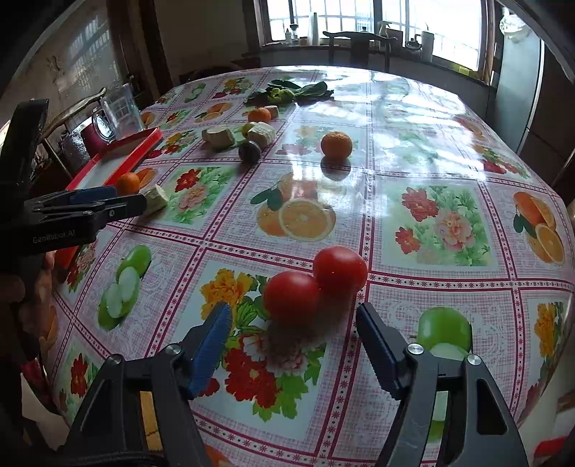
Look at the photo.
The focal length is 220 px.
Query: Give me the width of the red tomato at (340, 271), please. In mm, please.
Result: roughly 32 millimetres
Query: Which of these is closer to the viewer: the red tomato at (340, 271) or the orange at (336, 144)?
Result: the red tomato
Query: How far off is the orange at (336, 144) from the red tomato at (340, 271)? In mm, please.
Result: roughly 150 millimetres
